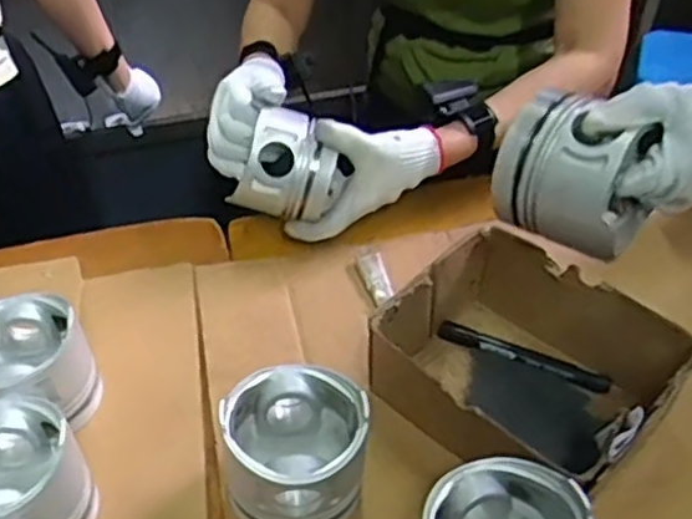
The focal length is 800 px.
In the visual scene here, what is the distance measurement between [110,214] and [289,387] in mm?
931

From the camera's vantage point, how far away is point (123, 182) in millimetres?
1398

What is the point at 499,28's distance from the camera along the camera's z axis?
929 millimetres

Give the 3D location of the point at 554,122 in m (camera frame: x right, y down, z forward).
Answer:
(0.139, -0.091, 0.551)

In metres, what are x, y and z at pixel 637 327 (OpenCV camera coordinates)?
(0.222, 0.053, 0.624)

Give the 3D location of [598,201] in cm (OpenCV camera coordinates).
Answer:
(16.1, -3.7, 52.6)

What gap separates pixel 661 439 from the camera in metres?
0.631

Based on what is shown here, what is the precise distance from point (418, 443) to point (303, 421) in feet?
0.345

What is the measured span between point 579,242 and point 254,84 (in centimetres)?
37.8

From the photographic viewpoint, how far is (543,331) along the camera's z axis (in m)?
0.693

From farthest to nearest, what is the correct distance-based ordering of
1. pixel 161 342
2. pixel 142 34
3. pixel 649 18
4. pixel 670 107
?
pixel 649 18, pixel 142 34, pixel 161 342, pixel 670 107

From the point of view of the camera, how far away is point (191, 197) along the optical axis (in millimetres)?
1398

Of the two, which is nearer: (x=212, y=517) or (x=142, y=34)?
(x=212, y=517)

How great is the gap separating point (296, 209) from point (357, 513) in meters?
0.300

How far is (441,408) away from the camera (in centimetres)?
58.6

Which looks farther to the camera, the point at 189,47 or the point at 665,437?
the point at 189,47

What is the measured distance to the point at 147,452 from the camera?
635mm

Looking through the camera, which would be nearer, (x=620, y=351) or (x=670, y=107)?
(x=670, y=107)

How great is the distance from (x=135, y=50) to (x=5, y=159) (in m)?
1.036

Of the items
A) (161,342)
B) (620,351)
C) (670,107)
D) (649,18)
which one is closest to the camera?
(670,107)

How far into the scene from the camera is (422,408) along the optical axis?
1.997 feet

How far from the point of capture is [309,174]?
753 mm

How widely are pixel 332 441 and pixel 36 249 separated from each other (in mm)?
401
